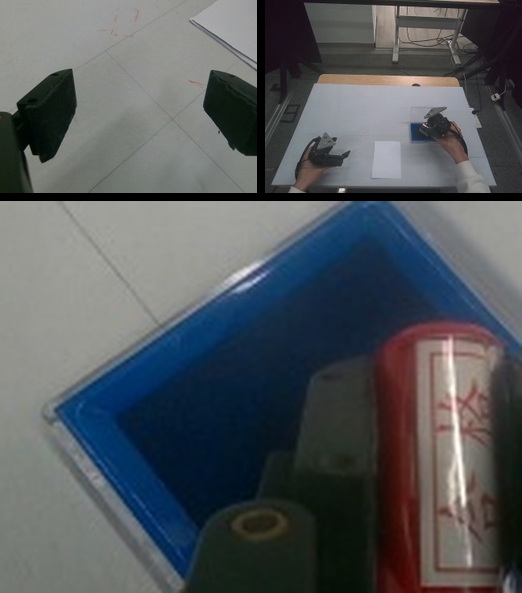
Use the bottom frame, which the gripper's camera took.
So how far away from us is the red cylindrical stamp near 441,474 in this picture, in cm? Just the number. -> 9
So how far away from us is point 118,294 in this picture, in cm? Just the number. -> 16
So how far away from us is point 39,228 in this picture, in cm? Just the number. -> 17
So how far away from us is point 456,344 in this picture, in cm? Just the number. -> 9
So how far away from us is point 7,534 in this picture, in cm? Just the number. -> 15
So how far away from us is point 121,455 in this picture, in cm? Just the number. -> 14
